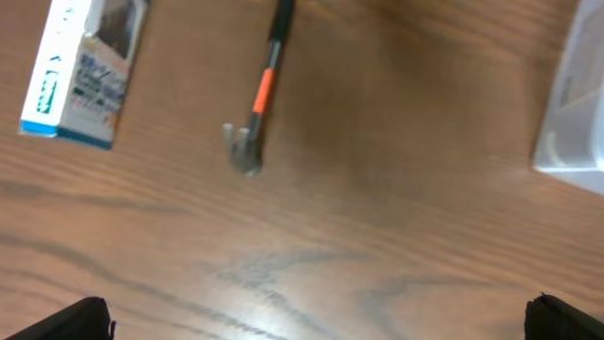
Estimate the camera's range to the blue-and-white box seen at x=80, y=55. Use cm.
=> Approx. 25.8 cm.
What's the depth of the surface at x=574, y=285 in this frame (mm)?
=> Approx. 297 mm.
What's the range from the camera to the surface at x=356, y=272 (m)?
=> Approx. 0.306 m.
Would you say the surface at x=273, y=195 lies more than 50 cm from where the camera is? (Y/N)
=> N.
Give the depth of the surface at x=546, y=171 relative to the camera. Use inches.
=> Approx. 11.7 in.
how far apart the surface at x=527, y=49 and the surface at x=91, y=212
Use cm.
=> Approx. 37.7 cm.
